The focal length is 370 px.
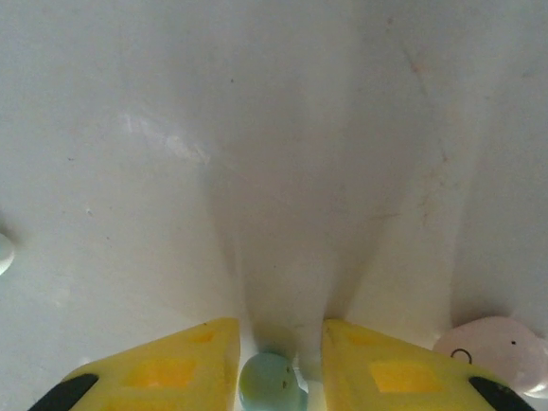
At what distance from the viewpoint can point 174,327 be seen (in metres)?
0.099

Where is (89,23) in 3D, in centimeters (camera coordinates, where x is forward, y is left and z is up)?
(6.3, 3.2, 3.1)

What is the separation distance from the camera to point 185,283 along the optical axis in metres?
0.091

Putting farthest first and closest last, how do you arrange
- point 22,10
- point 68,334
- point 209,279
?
1. point 68,334
2. point 209,279
3. point 22,10

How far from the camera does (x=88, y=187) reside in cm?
8.1

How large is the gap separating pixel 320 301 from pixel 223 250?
25 millimetres

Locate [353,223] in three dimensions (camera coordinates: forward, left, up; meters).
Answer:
(0.075, -0.016, -0.004)

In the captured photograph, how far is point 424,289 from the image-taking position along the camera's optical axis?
3.15 inches

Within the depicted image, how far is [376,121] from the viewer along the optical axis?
64mm

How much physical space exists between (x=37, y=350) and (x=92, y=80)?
0.092 metres

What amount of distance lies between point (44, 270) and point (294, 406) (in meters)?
0.072

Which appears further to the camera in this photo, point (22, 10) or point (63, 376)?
point (63, 376)

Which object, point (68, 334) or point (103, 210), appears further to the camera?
point (68, 334)

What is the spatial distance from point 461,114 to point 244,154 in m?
0.038

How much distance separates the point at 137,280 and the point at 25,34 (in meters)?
0.057

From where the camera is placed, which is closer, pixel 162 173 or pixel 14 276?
pixel 162 173

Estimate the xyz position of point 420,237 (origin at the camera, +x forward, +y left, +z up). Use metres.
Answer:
(0.074, -0.029, -0.006)

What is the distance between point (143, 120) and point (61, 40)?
0.063 feet

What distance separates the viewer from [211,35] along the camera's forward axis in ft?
0.201

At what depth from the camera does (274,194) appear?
0.244 ft

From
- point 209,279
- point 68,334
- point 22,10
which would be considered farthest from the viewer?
point 68,334

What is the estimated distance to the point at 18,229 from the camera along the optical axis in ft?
0.297

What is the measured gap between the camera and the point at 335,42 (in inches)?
2.32
